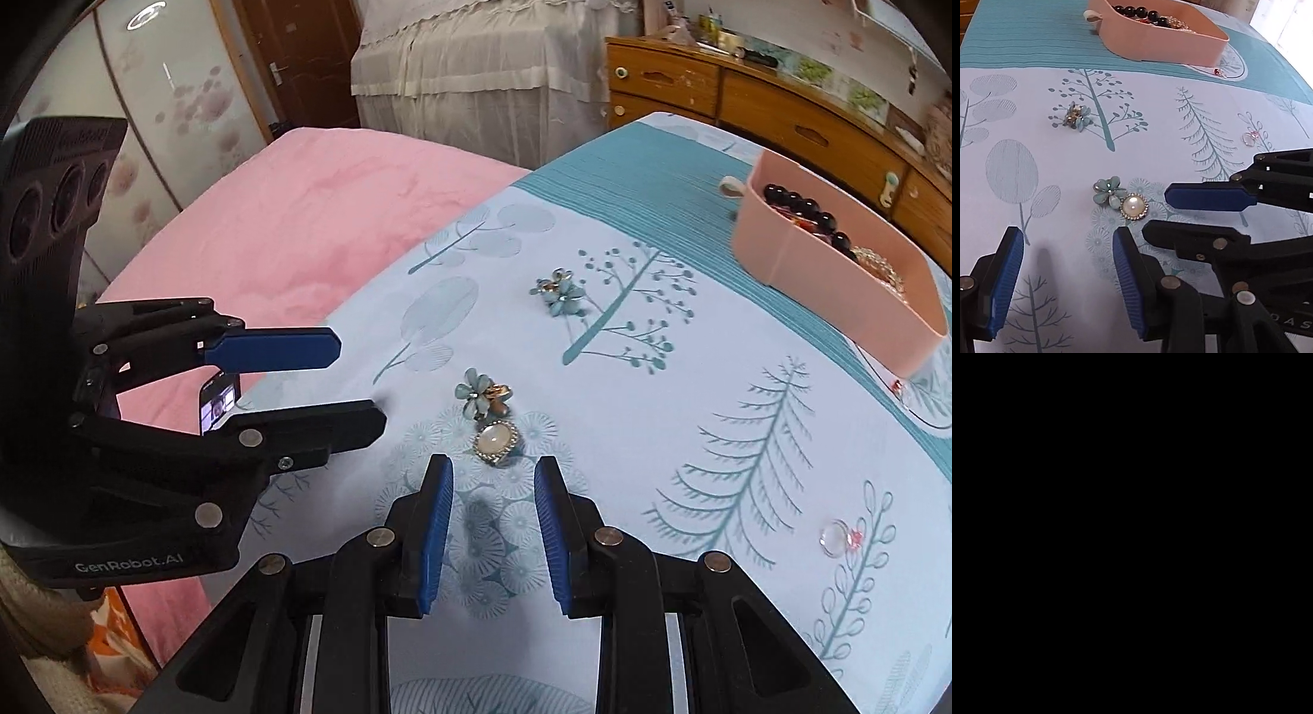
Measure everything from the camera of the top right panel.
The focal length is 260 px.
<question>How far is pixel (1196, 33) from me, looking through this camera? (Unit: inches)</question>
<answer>Roughly 12.4 in.</answer>
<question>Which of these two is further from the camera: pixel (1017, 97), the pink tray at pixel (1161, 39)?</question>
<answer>The more distant is the pink tray at pixel (1161, 39).</answer>
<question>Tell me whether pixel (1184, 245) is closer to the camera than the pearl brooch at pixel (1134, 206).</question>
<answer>Yes.</answer>
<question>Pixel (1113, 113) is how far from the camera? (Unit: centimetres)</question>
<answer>About 25.1 cm.</answer>
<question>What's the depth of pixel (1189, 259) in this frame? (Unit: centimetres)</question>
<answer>I'd say 15.9 cm.</answer>
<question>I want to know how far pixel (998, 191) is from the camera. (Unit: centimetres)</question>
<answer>I'd estimate 16.9 cm.</answer>
